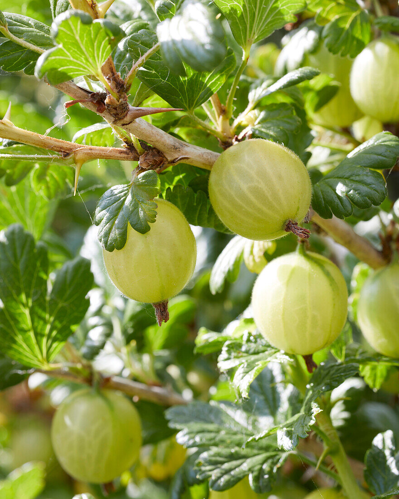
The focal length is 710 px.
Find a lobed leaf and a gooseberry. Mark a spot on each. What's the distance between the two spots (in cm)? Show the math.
Lobed leaf: at (174, 83), depth ≈ 12.7 cm
Gooseberry: at (154, 260), depth ≈ 12.0 cm
Difference across the image ≈ 3.2 cm
Depth difference = 12.7 - 12.0 = 0.7 cm
Distance = √(difference across the image² + depth difference²) = √(3.2² + 0.7²) = 3.3 cm
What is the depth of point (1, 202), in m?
0.201
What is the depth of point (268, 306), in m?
0.134
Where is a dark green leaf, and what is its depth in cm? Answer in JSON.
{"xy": [235, 432], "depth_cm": 15.4}
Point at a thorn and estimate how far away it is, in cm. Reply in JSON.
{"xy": [76, 174], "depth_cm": 12.3}
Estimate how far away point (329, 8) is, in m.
0.171
